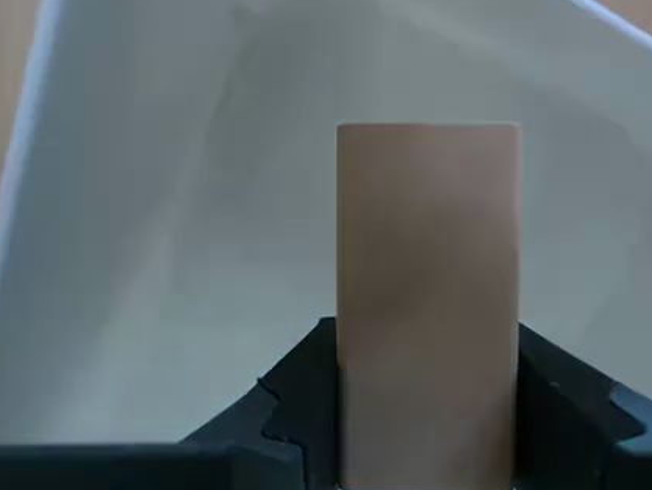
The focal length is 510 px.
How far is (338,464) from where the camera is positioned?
0.085 m

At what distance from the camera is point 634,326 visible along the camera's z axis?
17.5cm

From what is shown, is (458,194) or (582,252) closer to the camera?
(458,194)

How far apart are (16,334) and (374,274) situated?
11.9cm

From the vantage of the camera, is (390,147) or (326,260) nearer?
(390,147)

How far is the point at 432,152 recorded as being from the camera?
81 millimetres

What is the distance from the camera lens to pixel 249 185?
142mm

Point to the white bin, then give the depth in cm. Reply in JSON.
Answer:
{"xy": [141, 282], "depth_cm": 14.8}

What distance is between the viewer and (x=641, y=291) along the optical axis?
0.559 ft

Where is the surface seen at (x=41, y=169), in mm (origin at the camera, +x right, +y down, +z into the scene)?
(-72, -19, 133)

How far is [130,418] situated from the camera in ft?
0.546

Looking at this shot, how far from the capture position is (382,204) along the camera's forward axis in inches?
3.24

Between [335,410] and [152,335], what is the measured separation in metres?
0.087

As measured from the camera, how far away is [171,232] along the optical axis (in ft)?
0.472

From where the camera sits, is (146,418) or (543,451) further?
(146,418)

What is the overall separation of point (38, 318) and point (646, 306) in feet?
0.651

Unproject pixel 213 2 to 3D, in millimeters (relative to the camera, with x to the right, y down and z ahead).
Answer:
(-27, -58, 123)

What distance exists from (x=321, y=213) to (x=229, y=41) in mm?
51
